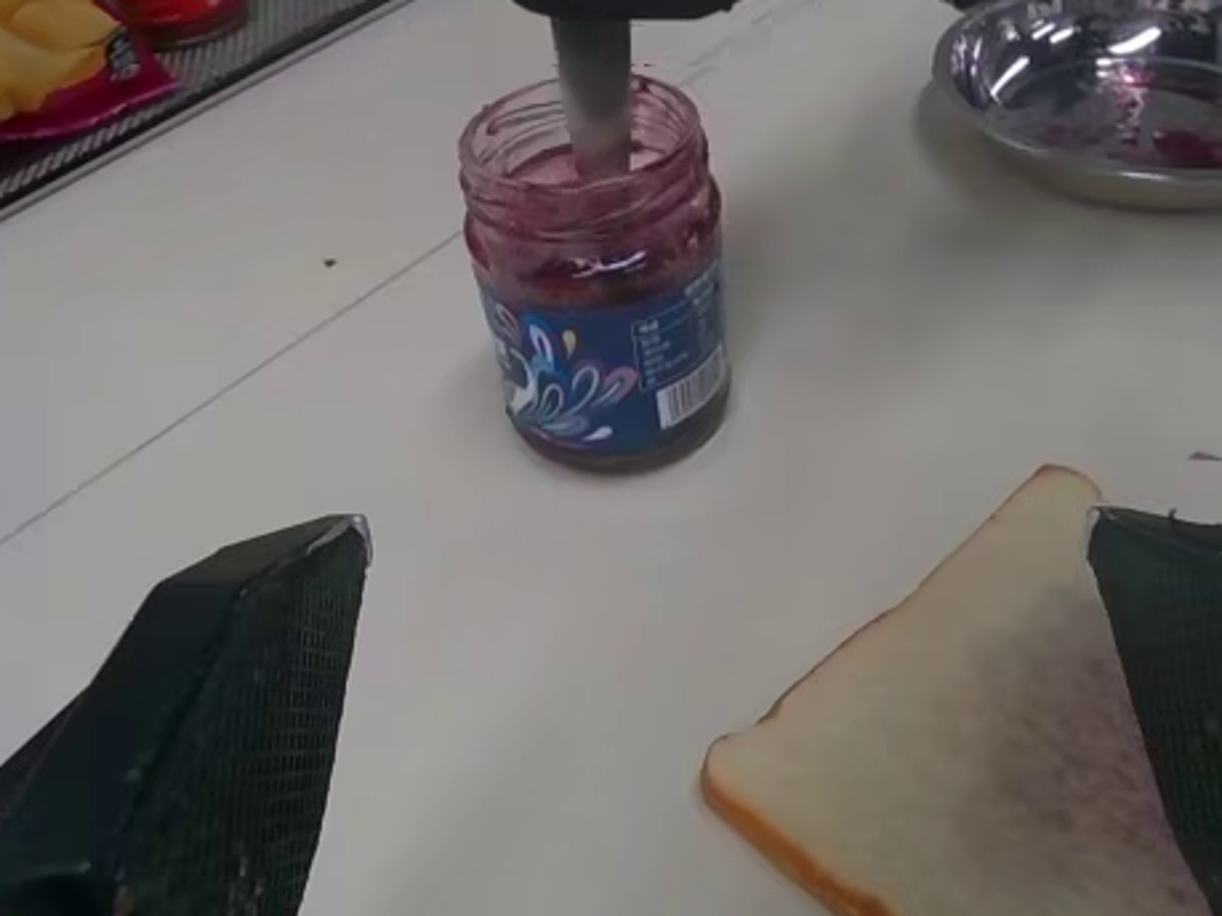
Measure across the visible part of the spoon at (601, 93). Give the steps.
Actual span ≈ 1.4 cm
Edges: (563, 93), (629, 93)
Span in pixels = 629 − 563 = 66 px
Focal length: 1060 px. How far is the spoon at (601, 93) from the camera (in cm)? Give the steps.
Distance from the camera = focal length × actual span ÷ span in pixels = 1060 × 1.4 ÷ 66 = 22.5 cm
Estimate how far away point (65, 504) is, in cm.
27.1
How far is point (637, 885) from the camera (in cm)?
18.5
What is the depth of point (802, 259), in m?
0.311
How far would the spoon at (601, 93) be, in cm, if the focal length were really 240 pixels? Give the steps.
Distance from the camera = focal length × actual span ÷ span in pixels = 240 × 1.4 ÷ 66 = 5.1 cm
